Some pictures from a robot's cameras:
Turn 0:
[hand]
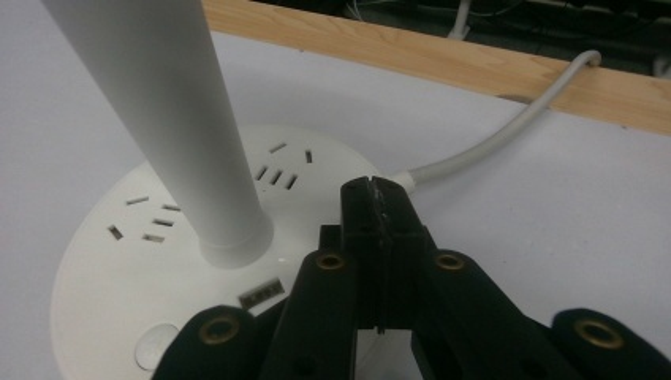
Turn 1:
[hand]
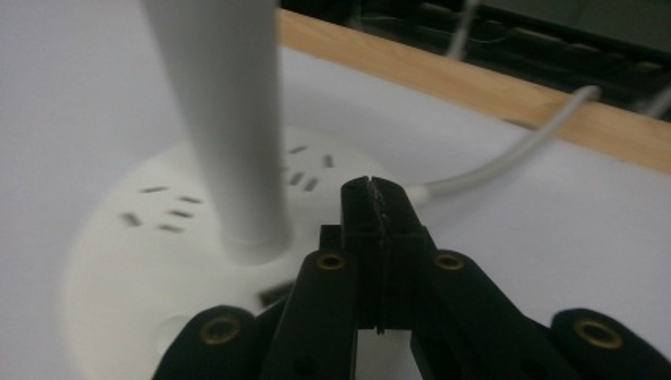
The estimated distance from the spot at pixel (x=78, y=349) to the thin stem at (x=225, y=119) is 0.07 m.
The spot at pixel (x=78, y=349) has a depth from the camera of 0.09 m.
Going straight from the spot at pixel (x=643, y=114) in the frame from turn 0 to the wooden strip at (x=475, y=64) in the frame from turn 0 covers 0.11 m.
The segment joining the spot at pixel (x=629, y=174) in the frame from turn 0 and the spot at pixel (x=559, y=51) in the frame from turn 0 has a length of 1.60 m.
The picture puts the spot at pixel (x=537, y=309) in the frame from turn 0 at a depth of 0.13 m.
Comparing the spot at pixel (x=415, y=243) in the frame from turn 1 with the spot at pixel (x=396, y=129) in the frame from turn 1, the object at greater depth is the spot at pixel (x=396, y=129) in the frame from turn 1.
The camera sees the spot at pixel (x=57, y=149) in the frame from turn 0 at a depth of 0.19 m.
